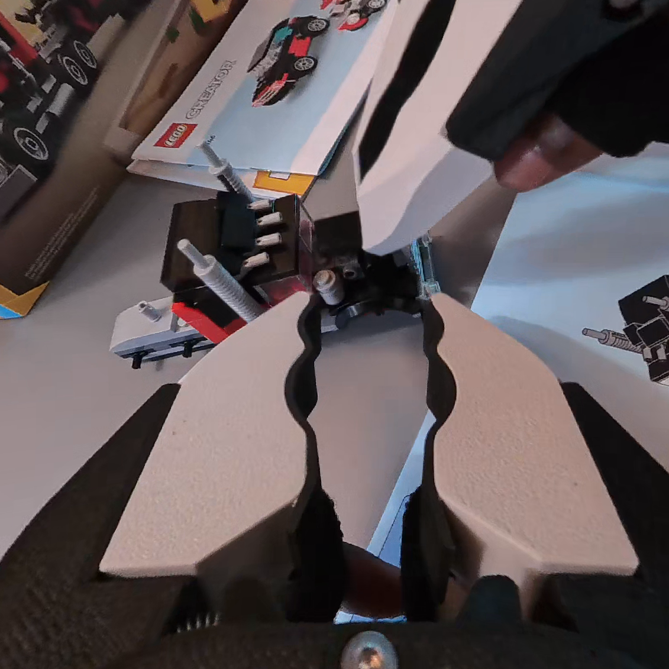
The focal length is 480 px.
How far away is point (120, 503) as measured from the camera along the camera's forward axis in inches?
2.88

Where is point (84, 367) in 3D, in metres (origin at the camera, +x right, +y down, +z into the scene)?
(-0.110, 0.015, 0.225)

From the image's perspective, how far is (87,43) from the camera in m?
0.251

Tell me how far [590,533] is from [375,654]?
34mm

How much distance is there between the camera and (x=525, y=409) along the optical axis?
0.275ft

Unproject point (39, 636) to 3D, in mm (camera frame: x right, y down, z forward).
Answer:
(-33, 35, 58)

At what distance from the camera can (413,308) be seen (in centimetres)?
16.3

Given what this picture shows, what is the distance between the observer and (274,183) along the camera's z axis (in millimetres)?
234

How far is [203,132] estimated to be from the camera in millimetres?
272

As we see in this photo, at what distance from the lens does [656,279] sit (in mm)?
145

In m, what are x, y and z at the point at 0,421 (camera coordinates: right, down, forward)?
(-0.148, 0.039, 0.229)

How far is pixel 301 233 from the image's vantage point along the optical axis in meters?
0.156

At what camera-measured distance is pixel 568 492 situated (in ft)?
0.225
